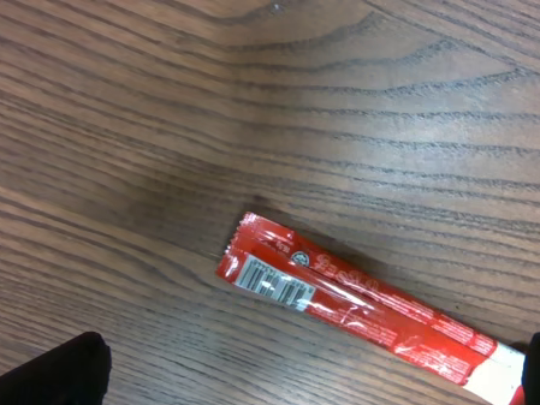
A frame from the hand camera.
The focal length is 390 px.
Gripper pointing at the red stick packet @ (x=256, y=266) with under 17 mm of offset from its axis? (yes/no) no
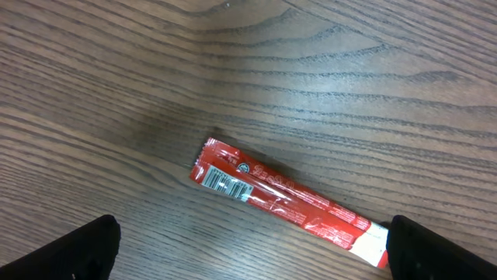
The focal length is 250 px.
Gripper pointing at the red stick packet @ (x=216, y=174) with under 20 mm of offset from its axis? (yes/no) no
